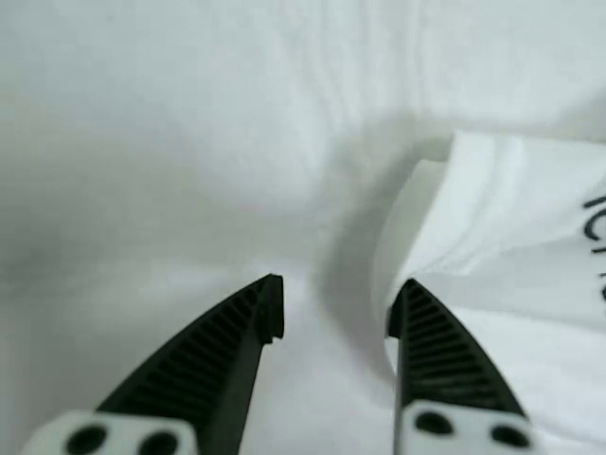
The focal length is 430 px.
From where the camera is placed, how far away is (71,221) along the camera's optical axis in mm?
130

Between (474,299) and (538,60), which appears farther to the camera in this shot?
(474,299)

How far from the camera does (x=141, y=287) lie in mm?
141

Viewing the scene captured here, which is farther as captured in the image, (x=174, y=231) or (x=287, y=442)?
(x=287, y=442)

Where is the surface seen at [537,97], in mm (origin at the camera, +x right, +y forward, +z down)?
(65, 119, -37)

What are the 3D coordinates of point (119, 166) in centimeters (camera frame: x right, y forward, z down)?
(-5.3, 12.4, -1.8)

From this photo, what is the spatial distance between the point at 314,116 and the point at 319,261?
0.152 feet

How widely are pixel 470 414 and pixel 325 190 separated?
0.073m

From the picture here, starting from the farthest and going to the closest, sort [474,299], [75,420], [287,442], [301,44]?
[287,442] → [474,299] → [301,44] → [75,420]

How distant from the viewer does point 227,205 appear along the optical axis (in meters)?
0.130

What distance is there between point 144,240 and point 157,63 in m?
0.053

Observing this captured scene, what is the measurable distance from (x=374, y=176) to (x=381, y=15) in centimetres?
4.3

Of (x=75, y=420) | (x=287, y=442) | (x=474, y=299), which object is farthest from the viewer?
(x=287, y=442)

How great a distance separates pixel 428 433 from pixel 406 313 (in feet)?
0.129

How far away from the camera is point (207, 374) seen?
92mm

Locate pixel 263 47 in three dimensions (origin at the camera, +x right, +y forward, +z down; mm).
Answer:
(-10, 112, -47)

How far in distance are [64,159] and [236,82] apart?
0.177 feet

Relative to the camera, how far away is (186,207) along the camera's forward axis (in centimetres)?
12.9

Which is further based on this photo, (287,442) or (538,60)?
(287,442)

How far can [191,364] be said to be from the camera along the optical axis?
0.093m

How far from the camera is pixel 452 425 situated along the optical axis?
0.074 m

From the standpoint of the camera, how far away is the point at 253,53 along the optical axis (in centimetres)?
11.2

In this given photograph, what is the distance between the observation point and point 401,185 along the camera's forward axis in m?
0.129
